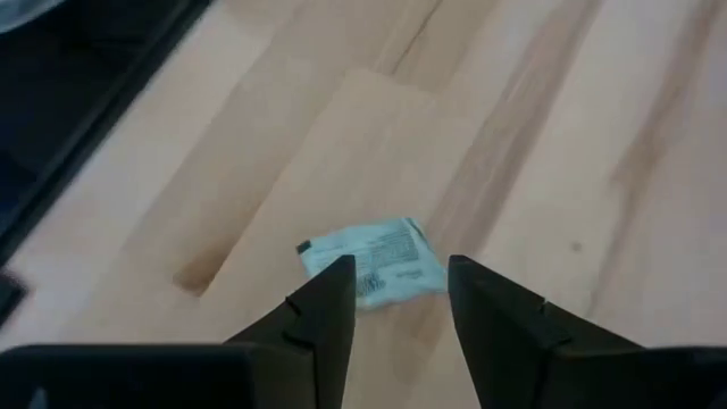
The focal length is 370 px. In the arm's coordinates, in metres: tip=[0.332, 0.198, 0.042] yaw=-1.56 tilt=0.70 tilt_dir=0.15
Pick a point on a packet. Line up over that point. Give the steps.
Packet: at (375, 264)
Where the gripper would land: (403, 287)
Offset right in the picture ≈ -0.011 m
Offset up in the picture ≈ 0.009 m
Picture right, in the arm's axes = (cos(yaw), sin(yaw)) = (cos(-1.56), sin(-1.56)) = (0.011, -1.000)
Picture up, in the arm's axes = (-sin(yaw), cos(yaw)) = (1.000, 0.011)
Move = offset right * picture right + offset up * picture up = -0.011 * (0.011, -1.000) + 0.009 * (1.000, 0.011) = (0.009, 0.011) m
New position = tip + move = (0.332, 0.198) + (0.009, 0.011) = (0.341, 0.209) m
Length of the move = sqrt(0.009^2 + 0.011^2) = 0.014 m
Lined up already (within 0.02 m)? 0.014 < 0.02, so yes
